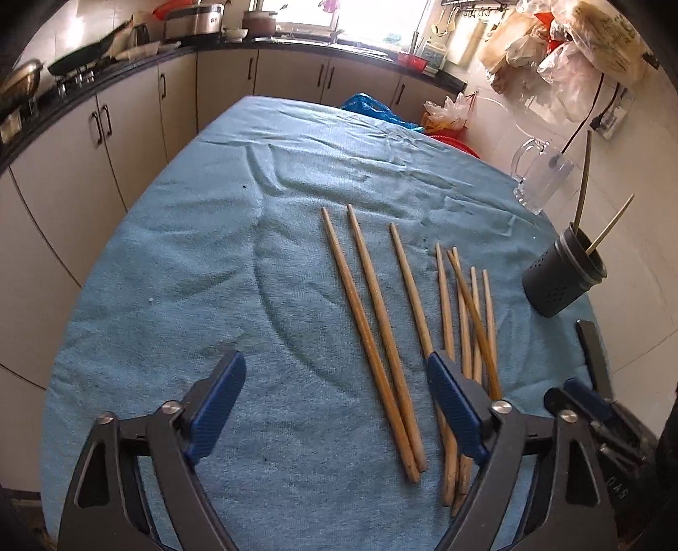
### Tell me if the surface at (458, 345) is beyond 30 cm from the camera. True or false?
False.

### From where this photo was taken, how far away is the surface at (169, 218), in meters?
0.197 m.

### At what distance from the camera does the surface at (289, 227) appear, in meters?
0.223 m.

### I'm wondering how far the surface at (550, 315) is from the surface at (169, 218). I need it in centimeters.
43.6 cm.

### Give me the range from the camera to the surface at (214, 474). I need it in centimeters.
10.6 cm.

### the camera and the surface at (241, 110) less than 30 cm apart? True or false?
False.

